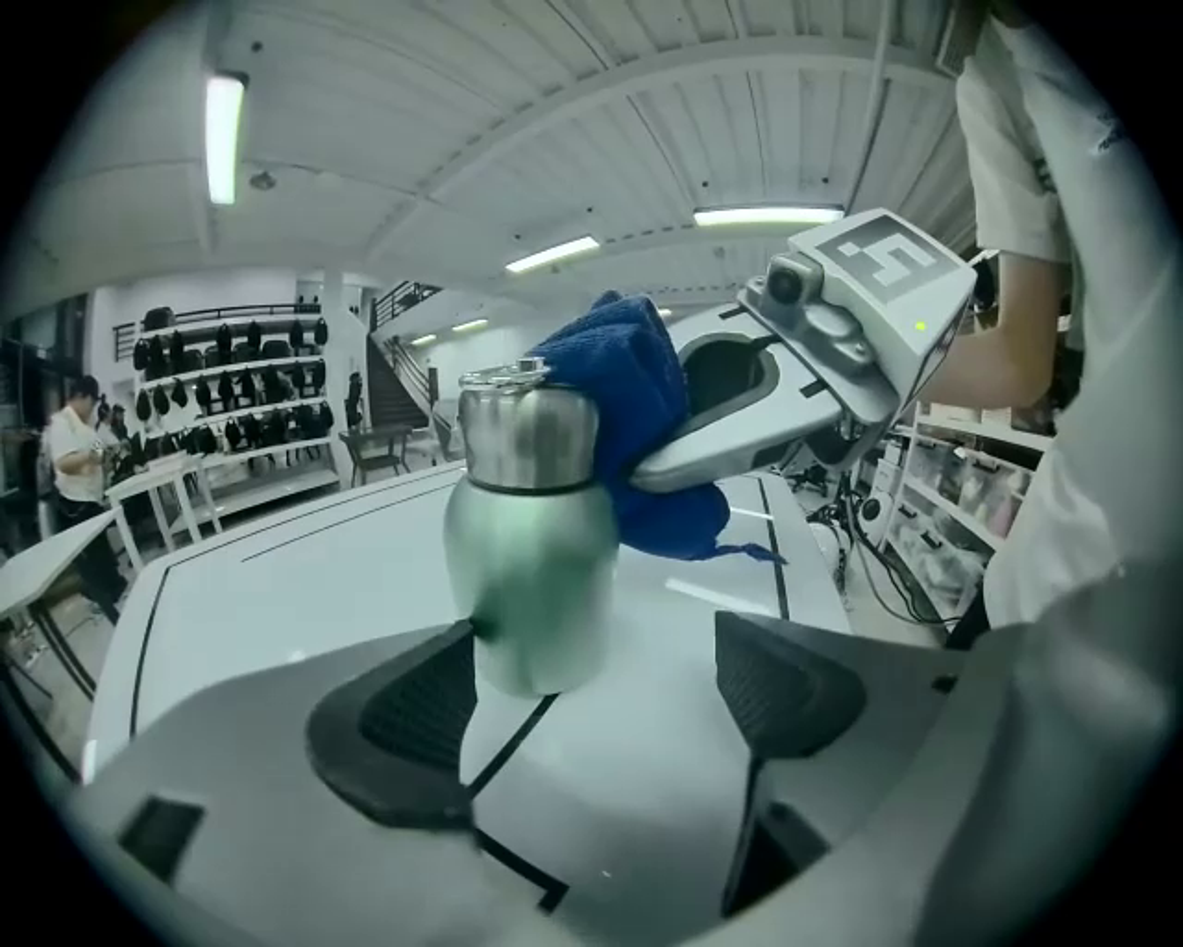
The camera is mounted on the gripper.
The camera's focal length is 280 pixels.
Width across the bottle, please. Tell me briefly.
6.3 cm or so.
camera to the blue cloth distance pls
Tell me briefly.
Maybe 10.2 cm.
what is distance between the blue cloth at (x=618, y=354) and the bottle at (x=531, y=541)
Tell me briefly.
About 7.6 cm apart.
